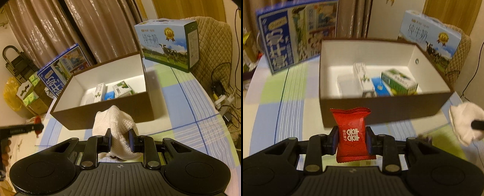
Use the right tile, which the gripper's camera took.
The estimated distance from the open brown box at (379,108) to the blue milk carton box at (297,38) is 13in.
Point (325,149) and point (294,65) sit about 17in from each other.
Relative to the camera, the red snack packet at (351,131) sits at a depth of 5in.
The camera is separated from the open brown box at (379,108) by 11in.
Along the optical axis, point (389,19) is offset behind point (293,102) by 22in.
Checking point (294,65) against the blue milk carton box at (297,38), the one with less depth is the blue milk carton box at (297,38).
